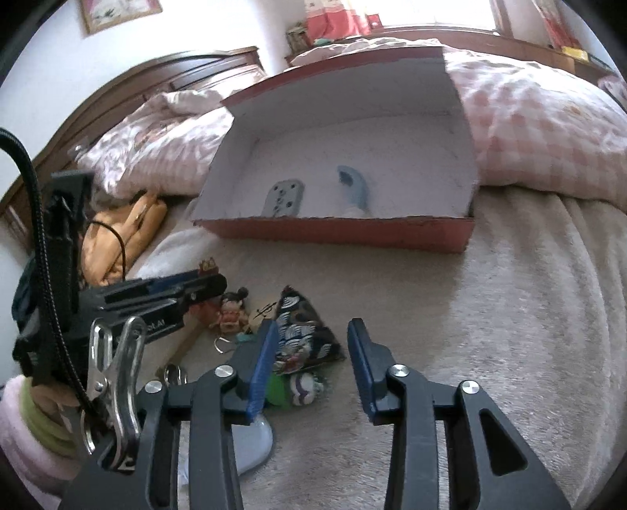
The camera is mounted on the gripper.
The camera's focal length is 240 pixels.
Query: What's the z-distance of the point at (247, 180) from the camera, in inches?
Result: Somewhere near 11.9 inches.
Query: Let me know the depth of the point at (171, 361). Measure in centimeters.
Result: It's about 17.1 centimeters away.
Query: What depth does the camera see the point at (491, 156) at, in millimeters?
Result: It's 168 millimeters away.
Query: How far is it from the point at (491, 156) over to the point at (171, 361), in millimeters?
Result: It's about 351 millimeters.
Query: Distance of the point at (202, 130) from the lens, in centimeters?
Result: Roughly 40.1 centimeters from the viewpoint.
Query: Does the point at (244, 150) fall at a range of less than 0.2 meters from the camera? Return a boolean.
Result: false
